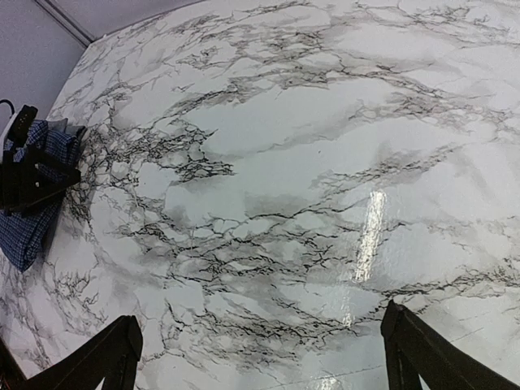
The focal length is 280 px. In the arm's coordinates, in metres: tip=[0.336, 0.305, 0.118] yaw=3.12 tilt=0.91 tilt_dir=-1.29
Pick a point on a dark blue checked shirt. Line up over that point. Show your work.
Dark blue checked shirt: at (22, 235)
Spot straight below the gripper: (309, 317)
Gap right in the image ≈ -0.396 m
Gap up in the image ≈ 0.081 m
Image right, in the arm's axes = (cos(yaw), sin(yaw)) = (cos(3.12), sin(3.12)) = (-1.000, 0.022)
Image up, in the arm's axes = (-sin(yaw), cos(yaw)) = (-0.022, -1.000)
Move = gap right * image right + gap up * image up = -0.396 * (-1.000, 0.022) + 0.081 * (-0.022, -1.000) = (0.394, -0.090) m
Target = tip + move = (0.336, 0.305) + (0.394, -0.090) = (0.730, 0.215) m
Length of the move = sqrt(0.394^2 + (-0.090)^2) = 0.404 m
Lined up to begin with (within 0.02 m)? 0.404 >= 0.02, so no
